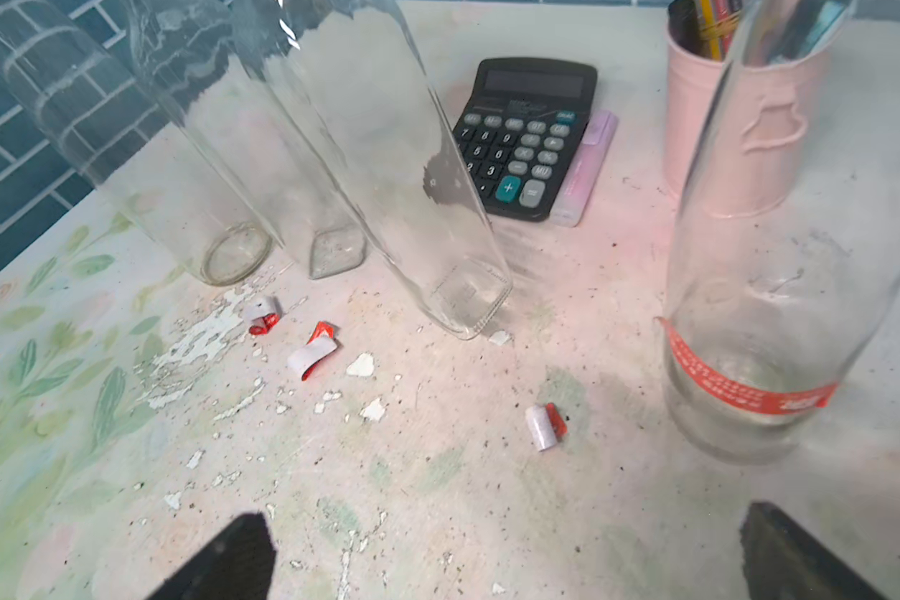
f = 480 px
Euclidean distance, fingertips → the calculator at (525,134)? approx 36.6 cm
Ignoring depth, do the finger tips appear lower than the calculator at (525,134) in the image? yes
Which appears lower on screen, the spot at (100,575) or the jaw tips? the spot at (100,575)
